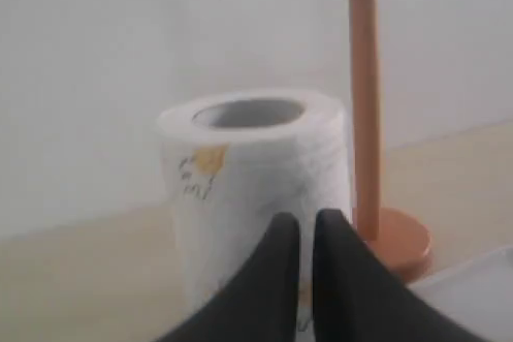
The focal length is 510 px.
The straight-line distance between the gripper tips and the roll seen at x=249, y=155 is 7 cm.
